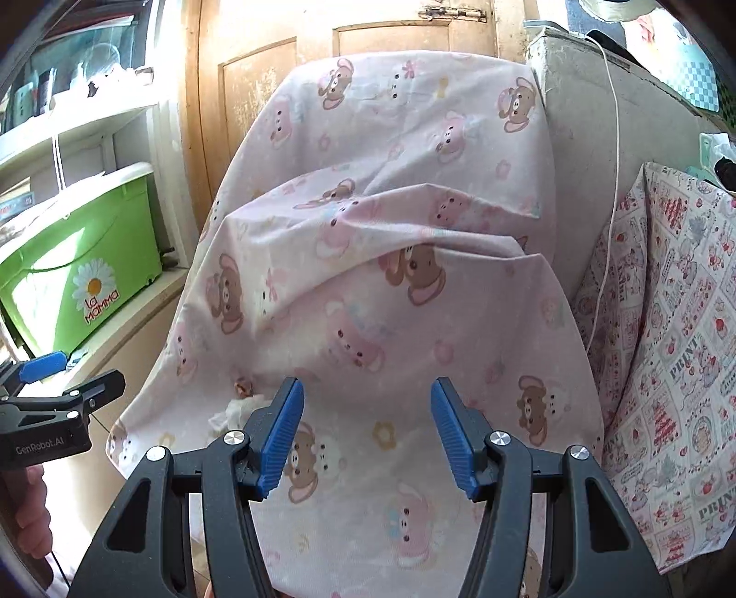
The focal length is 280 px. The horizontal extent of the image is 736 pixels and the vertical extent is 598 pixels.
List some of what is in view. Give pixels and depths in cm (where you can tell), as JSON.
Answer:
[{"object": "wrapper", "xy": [243, 385], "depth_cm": 32.1}, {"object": "patterned cushion", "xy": [666, 345]}, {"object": "tissue", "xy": [236, 410], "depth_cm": 27.6}, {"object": "white cable", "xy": [617, 184]}]

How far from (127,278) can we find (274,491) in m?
0.54

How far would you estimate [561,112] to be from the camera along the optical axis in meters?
0.24

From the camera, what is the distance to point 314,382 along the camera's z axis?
1.015ft

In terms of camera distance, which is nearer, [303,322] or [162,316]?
[303,322]

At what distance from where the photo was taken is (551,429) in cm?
26.1

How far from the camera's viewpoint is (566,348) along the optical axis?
0.23 meters

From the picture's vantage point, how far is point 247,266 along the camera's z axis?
28.9cm

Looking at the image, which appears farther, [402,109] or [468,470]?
[402,109]

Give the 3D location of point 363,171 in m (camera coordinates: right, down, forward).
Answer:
(-0.006, -0.184, 0.345)

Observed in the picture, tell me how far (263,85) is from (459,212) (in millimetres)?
565

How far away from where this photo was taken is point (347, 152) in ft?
1.21

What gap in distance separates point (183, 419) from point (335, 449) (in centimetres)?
19.9

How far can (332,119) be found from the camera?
1.142 ft

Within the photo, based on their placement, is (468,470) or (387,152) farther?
(387,152)

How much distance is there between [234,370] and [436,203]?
31.4 centimetres

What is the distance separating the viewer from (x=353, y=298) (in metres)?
0.23

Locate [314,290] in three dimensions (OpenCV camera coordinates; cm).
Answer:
(-4.8, -1.8, 25.4)
